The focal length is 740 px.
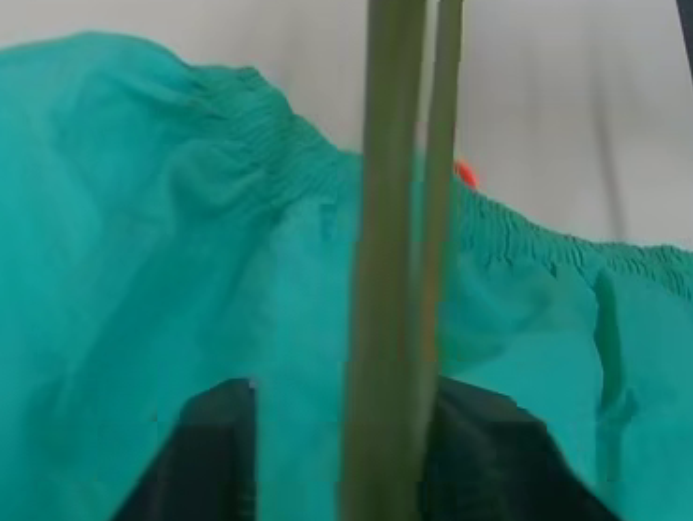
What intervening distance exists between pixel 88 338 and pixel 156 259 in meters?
0.030

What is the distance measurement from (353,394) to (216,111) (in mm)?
167

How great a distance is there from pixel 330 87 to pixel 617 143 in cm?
12.9

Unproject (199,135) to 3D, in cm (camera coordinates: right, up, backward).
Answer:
(-4.5, 3.8, -22.6)

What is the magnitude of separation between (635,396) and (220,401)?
15.1 cm

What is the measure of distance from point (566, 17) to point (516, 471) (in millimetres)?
381

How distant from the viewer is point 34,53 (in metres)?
0.229

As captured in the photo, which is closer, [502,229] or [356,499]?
[356,499]

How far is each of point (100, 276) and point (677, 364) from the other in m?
0.156

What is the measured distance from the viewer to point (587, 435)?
18.7cm

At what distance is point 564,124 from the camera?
0.339 m

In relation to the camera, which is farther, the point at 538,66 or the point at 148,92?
the point at 538,66

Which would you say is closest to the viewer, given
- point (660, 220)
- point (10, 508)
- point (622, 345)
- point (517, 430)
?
point (517, 430)

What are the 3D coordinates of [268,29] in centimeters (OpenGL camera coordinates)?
(-3.5, 10.3, -33.6)

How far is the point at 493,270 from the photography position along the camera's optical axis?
0.228 meters

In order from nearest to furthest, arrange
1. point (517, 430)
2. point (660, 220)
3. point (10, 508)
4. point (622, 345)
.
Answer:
point (517, 430) → point (10, 508) → point (622, 345) → point (660, 220)

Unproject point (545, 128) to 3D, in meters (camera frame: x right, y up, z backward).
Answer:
(0.085, 0.056, -0.333)

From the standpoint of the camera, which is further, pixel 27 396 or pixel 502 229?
pixel 502 229

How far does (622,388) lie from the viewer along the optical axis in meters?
0.201

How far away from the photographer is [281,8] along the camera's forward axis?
350mm

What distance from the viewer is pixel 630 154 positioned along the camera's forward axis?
33.5 centimetres

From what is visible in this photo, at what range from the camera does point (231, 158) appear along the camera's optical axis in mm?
228

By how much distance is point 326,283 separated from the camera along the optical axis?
0.205 metres
